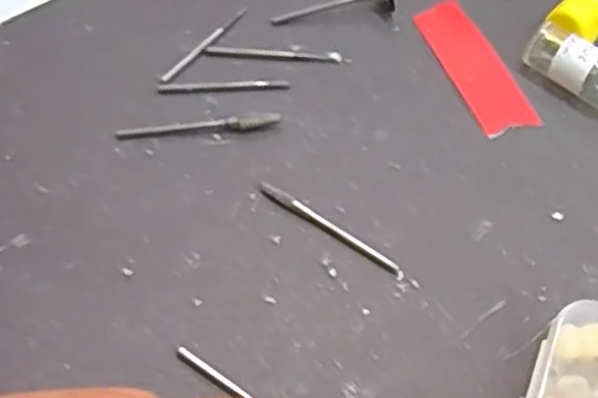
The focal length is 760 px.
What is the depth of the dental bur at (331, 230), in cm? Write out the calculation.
Opposite edges: (258, 184), (401, 272)
Real size ≈ 5.1 cm
Size in pixels = √((401 - 258)² + (272 - 184)²) = 168 px
Distance from the camera = focal length × real size / size in pixels = 760 × 5.1 / 168 = 23.1 cm
